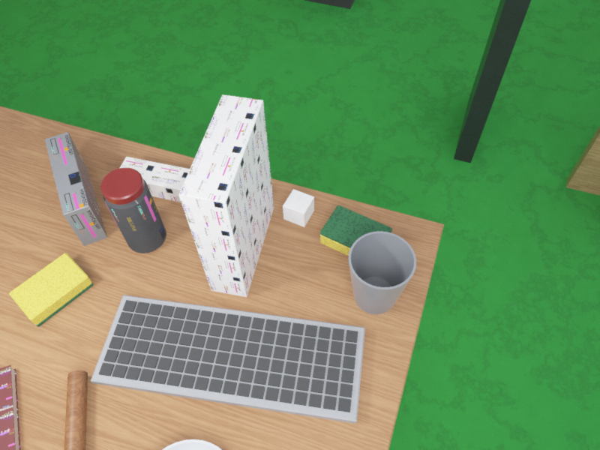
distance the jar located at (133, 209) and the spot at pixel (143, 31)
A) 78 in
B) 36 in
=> A) 78 in
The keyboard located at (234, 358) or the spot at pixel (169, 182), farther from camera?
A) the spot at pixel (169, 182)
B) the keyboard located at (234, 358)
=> A) the spot at pixel (169, 182)
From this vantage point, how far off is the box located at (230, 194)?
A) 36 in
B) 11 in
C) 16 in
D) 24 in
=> D) 24 in
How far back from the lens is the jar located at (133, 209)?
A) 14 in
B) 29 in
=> B) 29 in
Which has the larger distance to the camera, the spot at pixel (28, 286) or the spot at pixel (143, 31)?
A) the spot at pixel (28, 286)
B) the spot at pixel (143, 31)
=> B) the spot at pixel (143, 31)
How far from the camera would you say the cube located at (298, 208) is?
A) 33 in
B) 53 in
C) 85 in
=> A) 33 in
